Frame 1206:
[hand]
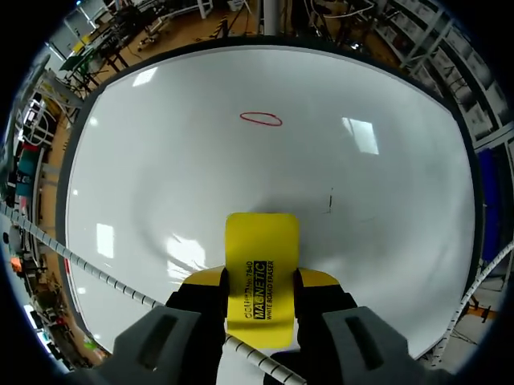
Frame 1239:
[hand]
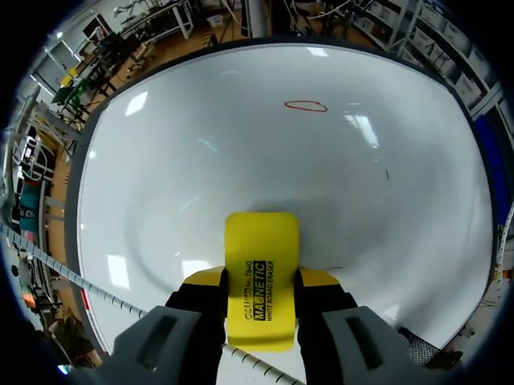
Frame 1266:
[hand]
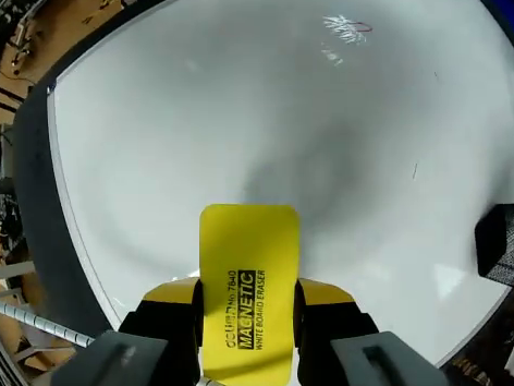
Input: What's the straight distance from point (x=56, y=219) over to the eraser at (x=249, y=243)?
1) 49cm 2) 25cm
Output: 2) 25cm
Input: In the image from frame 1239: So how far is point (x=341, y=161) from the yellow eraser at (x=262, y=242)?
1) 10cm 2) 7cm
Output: 1) 10cm
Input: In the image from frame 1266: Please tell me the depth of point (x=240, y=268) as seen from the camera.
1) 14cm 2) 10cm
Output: 2) 10cm
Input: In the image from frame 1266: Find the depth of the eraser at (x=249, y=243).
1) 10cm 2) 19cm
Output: 1) 10cm
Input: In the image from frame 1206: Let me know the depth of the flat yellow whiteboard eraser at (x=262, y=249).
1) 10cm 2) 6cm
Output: 1) 10cm
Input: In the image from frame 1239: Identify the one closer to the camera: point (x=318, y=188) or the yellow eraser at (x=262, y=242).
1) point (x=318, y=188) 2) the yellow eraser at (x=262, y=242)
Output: 2) the yellow eraser at (x=262, y=242)
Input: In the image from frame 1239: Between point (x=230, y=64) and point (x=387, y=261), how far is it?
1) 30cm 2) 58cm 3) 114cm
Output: 1) 30cm
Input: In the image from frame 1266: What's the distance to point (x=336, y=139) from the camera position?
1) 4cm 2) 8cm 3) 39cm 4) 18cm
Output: 4) 18cm
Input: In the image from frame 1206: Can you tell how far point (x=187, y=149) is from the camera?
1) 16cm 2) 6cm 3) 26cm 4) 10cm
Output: 1) 16cm
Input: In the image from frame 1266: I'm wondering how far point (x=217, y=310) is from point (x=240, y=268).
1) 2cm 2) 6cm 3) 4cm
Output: 1) 2cm
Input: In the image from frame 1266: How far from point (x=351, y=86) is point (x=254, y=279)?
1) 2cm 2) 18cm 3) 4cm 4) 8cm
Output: 2) 18cm
